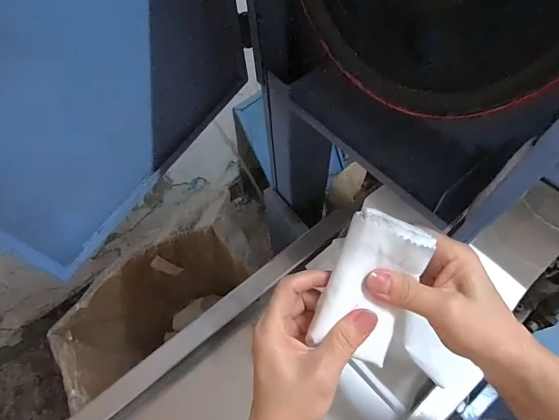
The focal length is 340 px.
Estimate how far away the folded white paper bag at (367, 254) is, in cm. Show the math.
Edges: (409, 223), (354, 357)
True span: about 11.3 cm
Span in the image = sqrt((409 - 354)^2 + (357 - 223)^2) = 145 px
Depth = focal length * true span / span in the image = 340 * 11.3 / 145 = 26.5 cm
